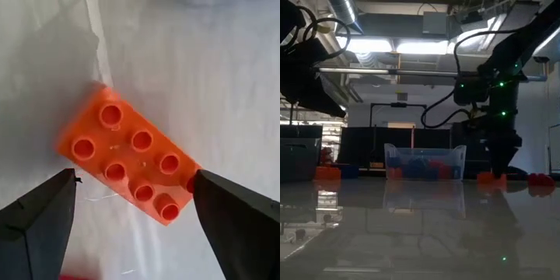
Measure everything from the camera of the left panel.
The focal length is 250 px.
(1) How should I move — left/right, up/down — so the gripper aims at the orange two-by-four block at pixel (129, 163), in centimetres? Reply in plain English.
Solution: Needs 0.1 centimetres left and 1.2 centimetres up to point at the orange two-by-four block at pixel (129, 163).
